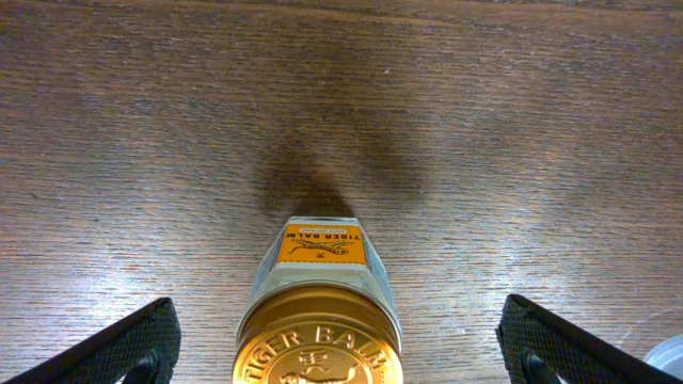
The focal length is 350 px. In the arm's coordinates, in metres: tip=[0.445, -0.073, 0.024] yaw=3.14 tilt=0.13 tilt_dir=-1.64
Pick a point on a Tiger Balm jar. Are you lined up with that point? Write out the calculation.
Tiger Balm jar: at (318, 331)
Going straight down, the gripper lands at: (338, 315)
Offset right in the picture ≈ -0.005 m
Offset up in the picture ≈ 0.011 m, after correcting for the viewing angle (in raw pixels, the point is below the landing spot)
Picture right, in the arm's axes = (cos(yaw), sin(yaw)) = (cos(3.14), sin(3.14)) = (-1.000, 0.002)
Picture up, in the arm's axes = (-sin(yaw), cos(yaw)) = (-0.002, -1.000)
Move = offset right · picture right + offset up · picture up = -0.005 · (-1.000, 0.002) + 0.011 · (-0.002, -1.000) = (0.005, -0.011) m
New position = tip + move = (0.445, -0.073) + (0.005, -0.011) = (0.450, -0.084) m
Distance to move = √(0.005² + (-0.011)²) = 0.012 m
Lined up (within 0.02 m)? 0.012 < 0.02, so yes
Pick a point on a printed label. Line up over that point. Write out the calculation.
Printed label: at (316, 243)
Going straight down, the gripper lands at: (338, 315)
Offset right in the picture ≈ -0.007 m
Offset up in the picture ≈ 0.017 m
Picture right, in the arm's axes = (cos(yaw), sin(yaw)) = (cos(3.14), sin(3.14)) = (-1.000, 0.002)
Picture up, in the arm's axes = (-sin(yaw), cos(yaw)) = (-0.002, -1.000)
Move = offset right · picture right + offset up · picture up = -0.007 · (-1.000, 0.002) + 0.017 · (-0.002, -1.000) = (0.007, -0.017) m
New position = tip + move = (0.445, -0.073) + (0.007, -0.017) = (0.452, -0.090) m
Distance to move = √(0.007² + (-0.017)²) = 0.018 m
Already lined up (within 0.02 m)? 0.018 < 0.02, so yes
